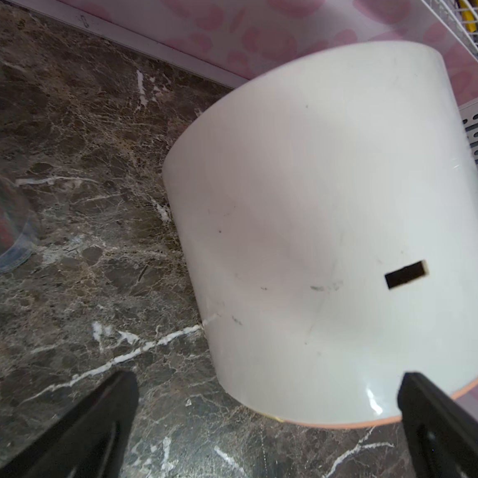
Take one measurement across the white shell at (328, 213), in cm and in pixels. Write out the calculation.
Real size ≈ 17.3 cm
Endpoints: (281, 66), (395, 421)
Size in pixels = √((395 − 281)² + (421 − 66)²) = 373 px
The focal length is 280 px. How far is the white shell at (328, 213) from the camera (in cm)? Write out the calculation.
Depth = focal length × real size ÷ size in pixels = 280 × 17.3 ÷ 373 = 13.0 cm
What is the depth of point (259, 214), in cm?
14.8
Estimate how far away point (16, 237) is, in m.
0.186
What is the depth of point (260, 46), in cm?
34.4
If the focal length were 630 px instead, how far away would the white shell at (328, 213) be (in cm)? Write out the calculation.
Depth = focal length × real size ÷ size in pixels = 630 × 17.3 ÷ 373 = 29.2 cm
